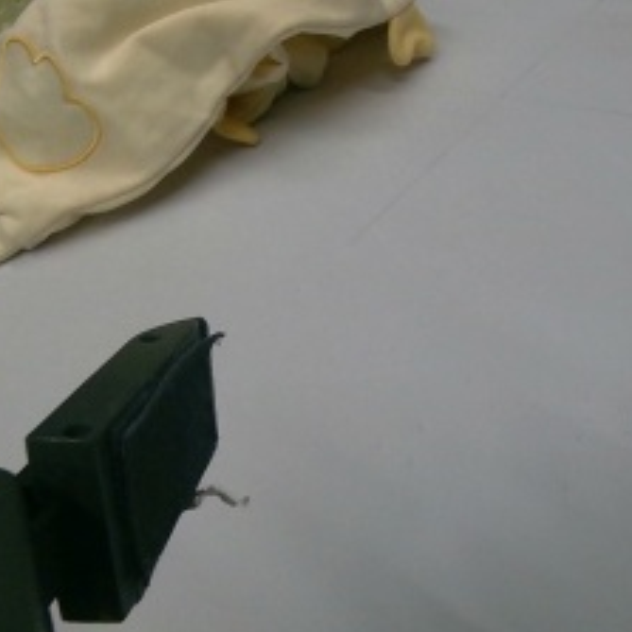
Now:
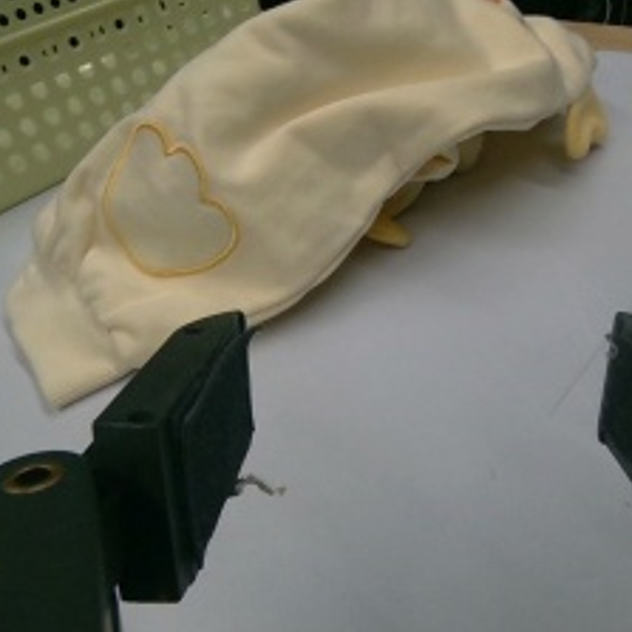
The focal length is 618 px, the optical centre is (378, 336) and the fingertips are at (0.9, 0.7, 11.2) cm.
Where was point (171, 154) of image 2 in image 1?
[37, 63]
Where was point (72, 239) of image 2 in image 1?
out of view
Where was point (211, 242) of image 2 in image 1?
[78, 138]
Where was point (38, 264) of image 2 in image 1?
out of view
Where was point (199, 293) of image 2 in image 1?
[73, 182]
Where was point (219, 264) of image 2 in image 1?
[88, 158]
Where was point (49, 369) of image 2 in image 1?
out of view
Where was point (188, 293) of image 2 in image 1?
[64, 183]
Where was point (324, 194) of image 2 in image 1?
[171, 91]
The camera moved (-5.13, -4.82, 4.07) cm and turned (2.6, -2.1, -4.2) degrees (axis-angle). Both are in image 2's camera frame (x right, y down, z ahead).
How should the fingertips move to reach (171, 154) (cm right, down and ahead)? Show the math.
Match in image 1: (37, 63)
Lens distortion: small
Without the rotation = (37, 63) rotated by (-2.6, 2.1, 4.2) degrees = (91, 78)
Disparity in x = 91 - 171 = -80 px
Pixels from centre = 91 - 378 = -287 px
Depth = (focal length * move right - pixels from centre * move ahead) / disparity = (618 * (-5.13) - (-287) * 4.07) / (-80) = (-3170.34 - (-1168.09)) / (-80) = -2002.25 / (-80) = 25.0 cm
Right of the camera = (x - centre x) * depth / focal length = (171 - 378) * 25.0 / 618 = -8.4 cm
Down from the camera = (y - centre y) * depth / focal length = (154 - 336) * 25.0 / 618 = -7.4 cm
From the fingertips = (right, down, depth) - fingertips = (-8.4, -7.4, 25.0) - (0.9, 0.7, 11.2) = (-9.3, -8.1, 13.8) cm
Between the fingers? no
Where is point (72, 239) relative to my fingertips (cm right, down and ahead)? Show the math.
Match in image 1: out of view, so can't triangulate
Depth ≈ 26.3 cm
Right of the camera = (x - centre x) * depth / focal length = (72 - 378) * 26.3 / 618 = -13.0 cm
Down from the camera = (y - centre y) * depth / focal length = (239 - 336) * 26.3 / 618 = -4.1 cm
From the fingertips = (right, down, depth) - fingertips = (-13.0, -4.1, 26.3) - (0.9, 0.7, 11.2) = (-13.9, -4.8, 15.1) cm
Between the fingers? no
